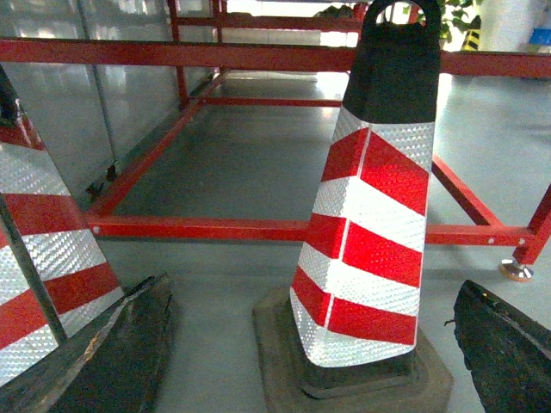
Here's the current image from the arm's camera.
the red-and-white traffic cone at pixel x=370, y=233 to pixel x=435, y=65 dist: 0.23 m
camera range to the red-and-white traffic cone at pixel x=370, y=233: 0.50 m
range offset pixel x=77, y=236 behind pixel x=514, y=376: 0.46 m
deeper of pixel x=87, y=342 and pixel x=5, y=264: pixel x=5, y=264
